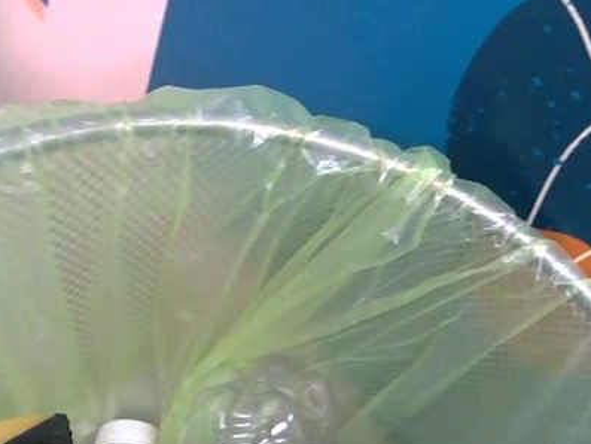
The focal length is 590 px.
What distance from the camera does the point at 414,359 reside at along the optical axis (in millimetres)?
229

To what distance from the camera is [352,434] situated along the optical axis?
0.27 m

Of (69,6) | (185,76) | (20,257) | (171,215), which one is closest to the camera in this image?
(20,257)

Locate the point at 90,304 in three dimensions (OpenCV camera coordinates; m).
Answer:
(-0.066, 0.027, 0.195)

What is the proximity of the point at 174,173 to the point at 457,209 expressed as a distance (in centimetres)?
9.0

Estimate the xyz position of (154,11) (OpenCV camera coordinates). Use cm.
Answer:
(-7.3, -11.0, 31.7)

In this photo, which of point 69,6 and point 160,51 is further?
point 69,6

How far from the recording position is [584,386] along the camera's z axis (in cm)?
18.6

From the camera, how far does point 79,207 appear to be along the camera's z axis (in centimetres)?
16.3

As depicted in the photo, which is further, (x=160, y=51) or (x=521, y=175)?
(x=160, y=51)

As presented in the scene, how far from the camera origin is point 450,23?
195mm

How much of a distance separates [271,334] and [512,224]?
10.6cm

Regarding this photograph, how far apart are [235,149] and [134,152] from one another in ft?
0.10

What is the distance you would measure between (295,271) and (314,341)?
41 mm

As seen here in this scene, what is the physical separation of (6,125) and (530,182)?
156 mm

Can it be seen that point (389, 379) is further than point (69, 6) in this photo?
No

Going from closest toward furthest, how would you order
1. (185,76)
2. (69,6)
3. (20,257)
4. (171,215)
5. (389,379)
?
(20,257)
(171,215)
(389,379)
(185,76)
(69,6)

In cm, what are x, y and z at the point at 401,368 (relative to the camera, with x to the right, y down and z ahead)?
(4.3, 6.0, 23.5)

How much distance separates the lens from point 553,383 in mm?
194

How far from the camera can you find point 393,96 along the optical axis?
8.75 inches

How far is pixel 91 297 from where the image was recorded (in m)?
0.19

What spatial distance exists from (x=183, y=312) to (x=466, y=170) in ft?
0.39

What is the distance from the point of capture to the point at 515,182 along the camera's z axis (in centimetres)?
19.7
